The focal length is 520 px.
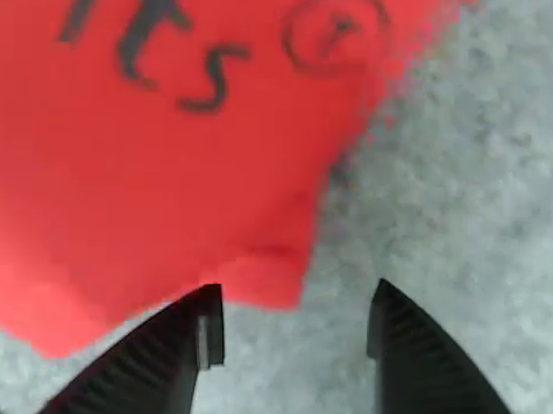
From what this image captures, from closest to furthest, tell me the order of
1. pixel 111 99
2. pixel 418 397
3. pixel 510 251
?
pixel 418 397
pixel 111 99
pixel 510 251

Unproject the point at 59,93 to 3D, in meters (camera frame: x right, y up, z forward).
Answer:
(-0.048, 0.025, 0.114)

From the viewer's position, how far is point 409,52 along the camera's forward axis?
0.377ft

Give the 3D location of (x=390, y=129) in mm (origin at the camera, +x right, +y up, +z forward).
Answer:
(26, 18, 124)

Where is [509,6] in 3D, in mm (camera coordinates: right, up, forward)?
(48, 41, 111)

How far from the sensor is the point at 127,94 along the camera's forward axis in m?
0.116

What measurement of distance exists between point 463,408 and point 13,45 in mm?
110

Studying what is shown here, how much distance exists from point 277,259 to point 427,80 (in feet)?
0.193

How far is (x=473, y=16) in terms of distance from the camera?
0.366ft

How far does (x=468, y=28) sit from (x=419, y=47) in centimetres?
1.0

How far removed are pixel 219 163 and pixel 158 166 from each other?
15 mm

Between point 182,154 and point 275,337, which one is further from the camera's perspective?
point 275,337

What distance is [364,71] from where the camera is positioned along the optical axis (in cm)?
11.7

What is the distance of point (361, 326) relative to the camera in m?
0.155

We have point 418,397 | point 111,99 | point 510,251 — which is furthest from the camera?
point 510,251

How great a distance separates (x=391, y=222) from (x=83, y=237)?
7.9 centimetres

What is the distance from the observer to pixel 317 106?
0.121 m

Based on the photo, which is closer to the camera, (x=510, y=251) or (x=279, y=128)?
(x=279, y=128)

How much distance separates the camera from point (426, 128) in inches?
4.87

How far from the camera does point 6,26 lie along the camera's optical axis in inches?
4.18

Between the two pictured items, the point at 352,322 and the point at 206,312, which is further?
the point at 352,322

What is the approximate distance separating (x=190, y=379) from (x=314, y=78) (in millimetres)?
71

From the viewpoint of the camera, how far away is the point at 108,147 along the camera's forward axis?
122 mm
